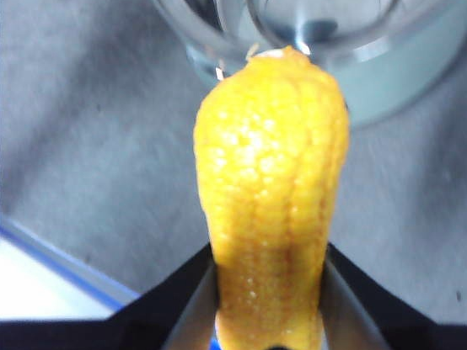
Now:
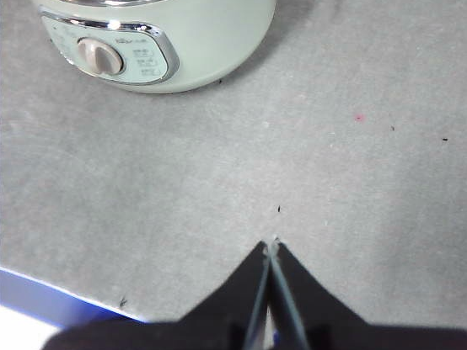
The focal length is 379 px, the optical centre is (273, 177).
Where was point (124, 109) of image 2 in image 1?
hidden
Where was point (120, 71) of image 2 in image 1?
hidden
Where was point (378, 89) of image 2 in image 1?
out of view
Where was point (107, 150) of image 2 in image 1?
hidden
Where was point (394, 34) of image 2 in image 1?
out of view
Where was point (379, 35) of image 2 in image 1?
out of view
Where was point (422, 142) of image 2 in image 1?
out of view
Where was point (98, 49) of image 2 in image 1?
hidden
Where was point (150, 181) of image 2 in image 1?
hidden
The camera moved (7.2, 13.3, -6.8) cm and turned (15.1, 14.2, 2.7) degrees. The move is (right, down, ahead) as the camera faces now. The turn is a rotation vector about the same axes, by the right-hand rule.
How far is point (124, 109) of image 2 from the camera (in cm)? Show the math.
In image 1: hidden, so can't triangulate
Estimated depth ≈ 41.9 cm
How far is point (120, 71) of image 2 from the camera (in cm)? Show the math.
In image 1: hidden, so can't triangulate
Estimated depth ≈ 35.7 cm
